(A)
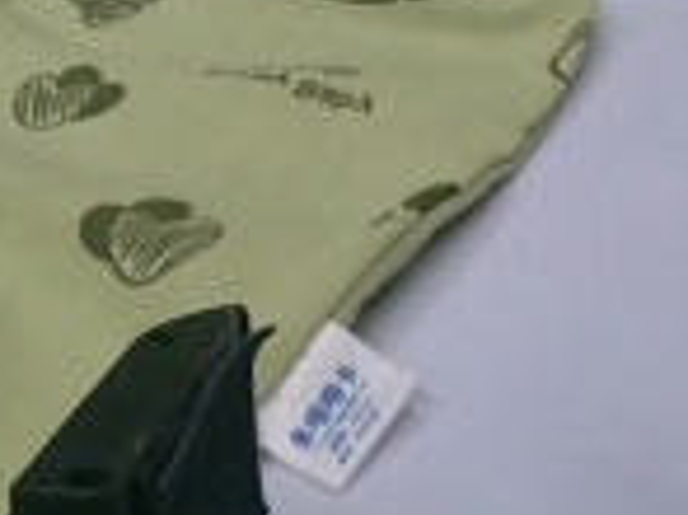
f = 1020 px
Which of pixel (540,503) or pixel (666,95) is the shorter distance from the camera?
pixel (540,503)

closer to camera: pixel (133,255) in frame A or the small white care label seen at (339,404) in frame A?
small white care label seen at (339,404) in frame A

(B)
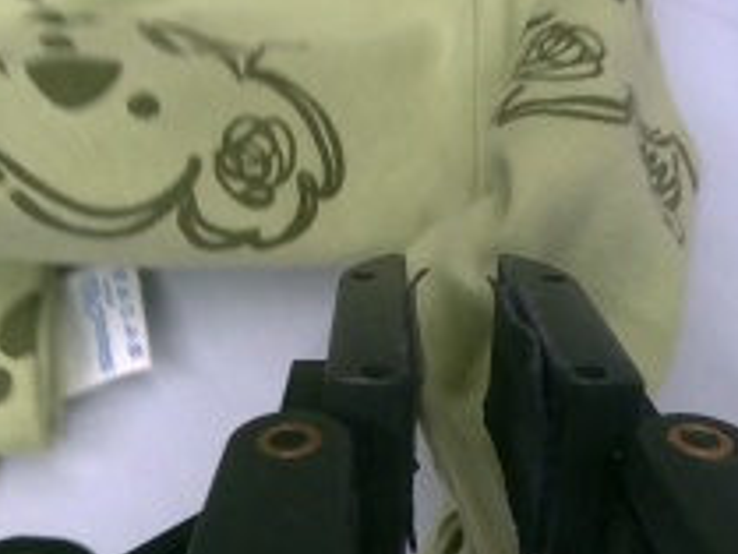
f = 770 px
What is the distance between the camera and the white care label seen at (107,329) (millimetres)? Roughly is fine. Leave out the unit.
160

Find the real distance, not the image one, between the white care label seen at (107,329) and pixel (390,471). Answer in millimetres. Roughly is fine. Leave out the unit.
100

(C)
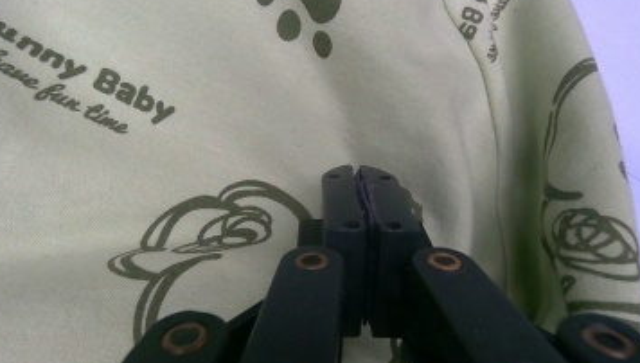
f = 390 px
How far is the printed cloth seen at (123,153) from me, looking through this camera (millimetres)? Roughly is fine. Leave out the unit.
99

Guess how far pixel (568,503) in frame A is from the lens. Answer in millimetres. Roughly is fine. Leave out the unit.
159

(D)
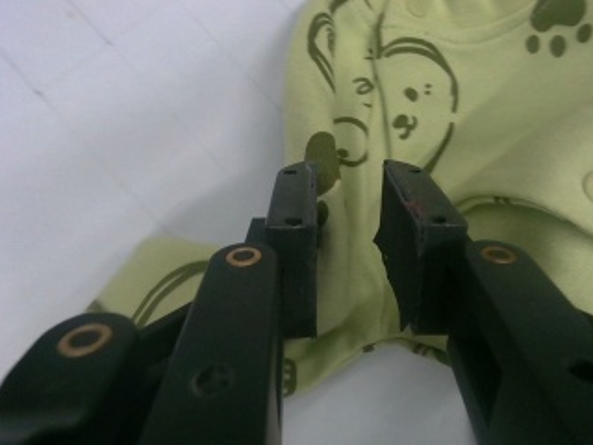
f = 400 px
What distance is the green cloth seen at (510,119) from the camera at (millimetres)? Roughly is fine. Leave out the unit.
144

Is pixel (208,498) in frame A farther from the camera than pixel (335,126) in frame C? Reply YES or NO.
NO.

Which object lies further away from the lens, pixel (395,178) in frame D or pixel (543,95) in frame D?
pixel (543,95) in frame D

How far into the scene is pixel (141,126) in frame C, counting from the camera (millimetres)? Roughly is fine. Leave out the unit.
100

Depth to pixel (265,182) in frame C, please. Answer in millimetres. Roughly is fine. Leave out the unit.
104

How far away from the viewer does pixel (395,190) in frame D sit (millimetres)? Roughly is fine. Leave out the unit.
98

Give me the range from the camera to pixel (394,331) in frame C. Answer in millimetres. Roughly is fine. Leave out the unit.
78

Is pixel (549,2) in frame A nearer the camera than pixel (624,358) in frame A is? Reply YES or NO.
NO.

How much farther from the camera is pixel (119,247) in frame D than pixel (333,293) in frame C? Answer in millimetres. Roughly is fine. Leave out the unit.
81

